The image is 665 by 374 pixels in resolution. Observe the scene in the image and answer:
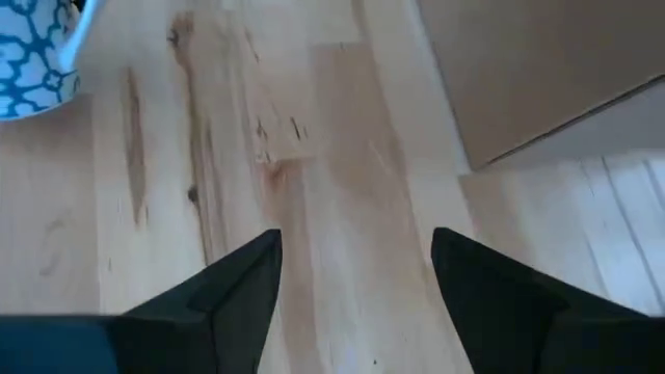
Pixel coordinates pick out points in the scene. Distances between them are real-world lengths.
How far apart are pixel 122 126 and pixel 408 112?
0.169 metres

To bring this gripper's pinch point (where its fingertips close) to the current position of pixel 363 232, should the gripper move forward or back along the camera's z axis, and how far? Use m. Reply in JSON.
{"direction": "forward", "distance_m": 0.077}

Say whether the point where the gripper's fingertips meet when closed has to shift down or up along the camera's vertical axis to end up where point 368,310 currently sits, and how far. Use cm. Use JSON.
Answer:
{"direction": "down", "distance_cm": 4.4}

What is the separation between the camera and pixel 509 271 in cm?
7.5

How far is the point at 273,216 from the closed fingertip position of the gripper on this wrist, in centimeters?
8.1

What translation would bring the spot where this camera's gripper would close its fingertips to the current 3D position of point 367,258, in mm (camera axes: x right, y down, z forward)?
(8, 19, 73)

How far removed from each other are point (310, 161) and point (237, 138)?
43mm

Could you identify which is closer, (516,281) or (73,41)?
(516,281)

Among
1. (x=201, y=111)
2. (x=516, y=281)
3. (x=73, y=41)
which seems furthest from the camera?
(x=201, y=111)

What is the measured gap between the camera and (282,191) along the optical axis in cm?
18.4

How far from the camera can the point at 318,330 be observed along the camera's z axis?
16.5 cm

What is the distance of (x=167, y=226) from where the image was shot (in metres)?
0.168

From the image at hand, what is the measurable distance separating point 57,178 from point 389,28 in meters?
0.222

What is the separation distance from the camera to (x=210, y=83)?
0.653 feet

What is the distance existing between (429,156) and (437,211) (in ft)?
0.118

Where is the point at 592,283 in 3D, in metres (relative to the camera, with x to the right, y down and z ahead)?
(0.161, 0.059, 0.207)

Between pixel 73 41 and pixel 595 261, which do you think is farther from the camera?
pixel 595 261

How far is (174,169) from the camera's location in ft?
0.583

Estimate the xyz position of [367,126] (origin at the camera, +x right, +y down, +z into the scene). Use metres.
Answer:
(0.022, -0.039, 0.210)

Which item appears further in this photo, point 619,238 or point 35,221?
point 619,238

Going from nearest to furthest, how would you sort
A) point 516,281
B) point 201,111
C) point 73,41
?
1. point 516,281
2. point 73,41
3. point 201,111

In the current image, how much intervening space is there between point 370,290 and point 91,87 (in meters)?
0.189

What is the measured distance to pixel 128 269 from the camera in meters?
0.158

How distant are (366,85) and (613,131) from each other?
13.9 cm

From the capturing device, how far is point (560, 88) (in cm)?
15.7

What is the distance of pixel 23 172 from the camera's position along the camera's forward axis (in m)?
0.167

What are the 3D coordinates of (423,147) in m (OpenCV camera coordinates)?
(0.058, -0.026, 0.214)
